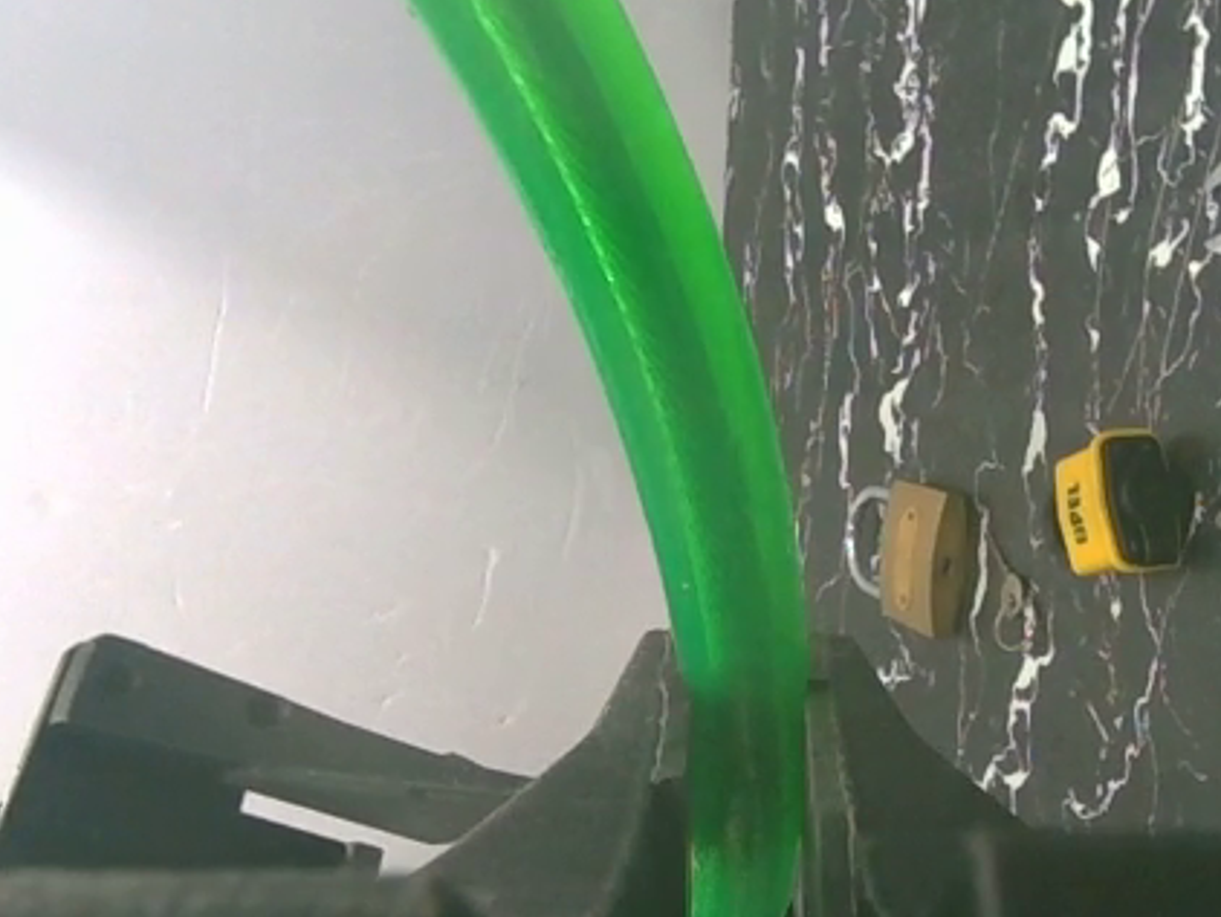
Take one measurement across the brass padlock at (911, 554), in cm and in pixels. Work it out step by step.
Physical size ~ 6.8 cm
Edges: (911, 481), (911, 629)
Size in pixels = 629 - 481 = 148 px
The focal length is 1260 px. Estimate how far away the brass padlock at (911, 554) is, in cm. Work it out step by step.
Distance from the camera = focal length * physical size / size in pixels = 1260 * 6.8 / 148 = 57.9 cm
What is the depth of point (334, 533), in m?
0.832
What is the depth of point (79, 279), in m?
0.765
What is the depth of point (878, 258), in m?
0.655
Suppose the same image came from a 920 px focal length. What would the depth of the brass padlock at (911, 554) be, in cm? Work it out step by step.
Distance from the camera = focal length * physical size / size in pixels = 920 * 6.8 / 148 = 42.3 cm
